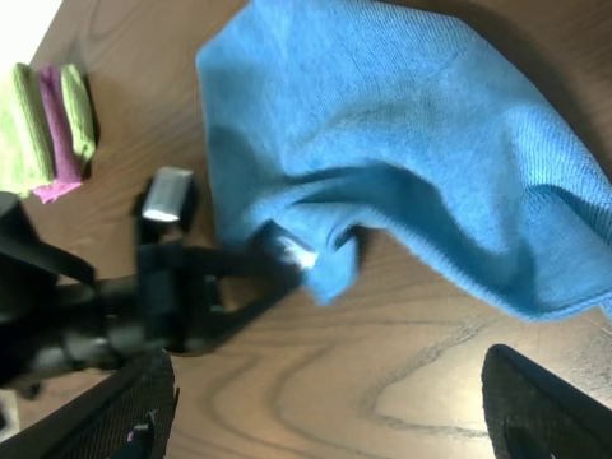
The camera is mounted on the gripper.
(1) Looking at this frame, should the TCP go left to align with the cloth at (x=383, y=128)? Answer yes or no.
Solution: No
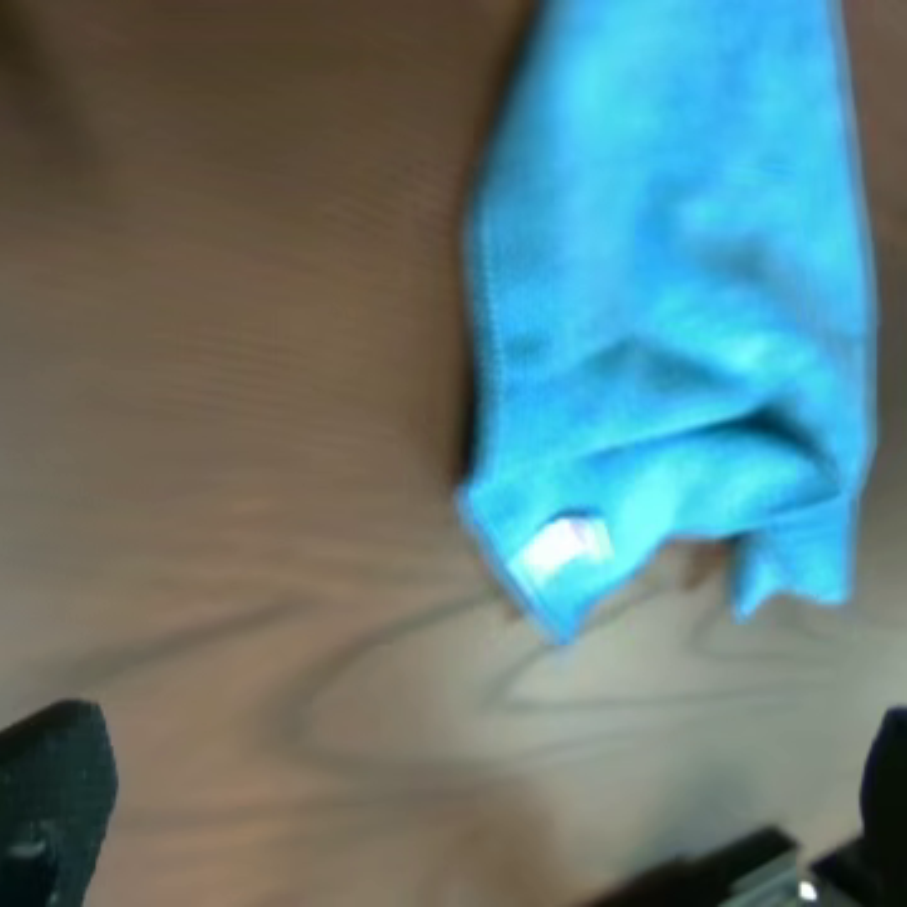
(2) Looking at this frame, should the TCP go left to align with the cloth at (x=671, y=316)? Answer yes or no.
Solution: No
